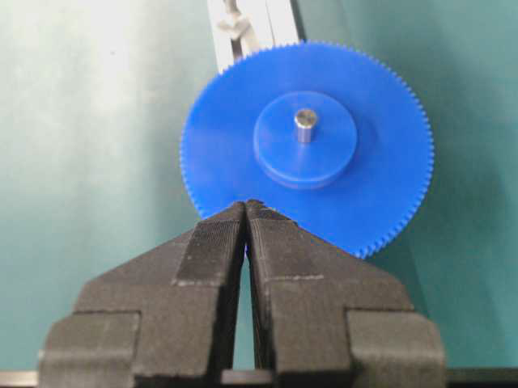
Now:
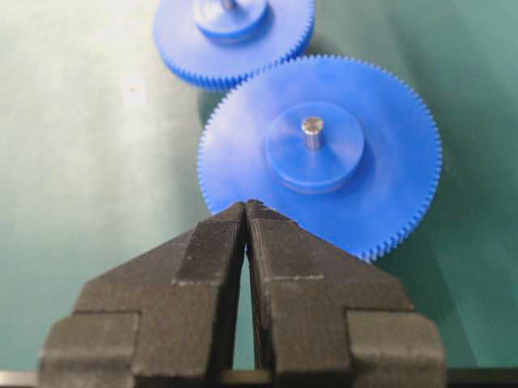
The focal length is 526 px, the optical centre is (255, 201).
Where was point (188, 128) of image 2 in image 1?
[170, 100]
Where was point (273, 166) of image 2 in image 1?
[261, 158]
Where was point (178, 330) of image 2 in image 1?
on the gripper
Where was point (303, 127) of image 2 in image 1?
[296, 120]
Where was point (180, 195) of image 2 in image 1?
[158, 172]
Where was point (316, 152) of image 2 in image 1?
[306, 146]
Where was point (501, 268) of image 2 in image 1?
[478, 275]
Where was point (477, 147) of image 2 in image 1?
[465, 149]
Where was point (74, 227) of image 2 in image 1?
[42, 197]
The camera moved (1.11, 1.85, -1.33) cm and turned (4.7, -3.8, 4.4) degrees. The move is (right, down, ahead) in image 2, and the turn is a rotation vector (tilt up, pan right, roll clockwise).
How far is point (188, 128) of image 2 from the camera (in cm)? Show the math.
Same point in image 1: (170, 100)
Lens distortion: small
Without the rotation = (170, 100) rotated by (-4.7, 3.8, -4.4) degrees = (201, 150)
Shift in y = 150 − 128 = 22 px
Pixels from centre = 150 − 201 = -51 px
Depth = (focal length × move down − pixels from centre × move ahead) / shift = (526 × 1.85 − (-51) × (-1.33)) / 22 = (973.1 − 67.83) / 22 = 905.27 / 22 = 41.1 cm
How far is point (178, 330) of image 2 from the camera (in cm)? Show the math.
Same point in image 1: it moves with the camera, so can't triangulate
Depth by eye ≈ 7.6 cm
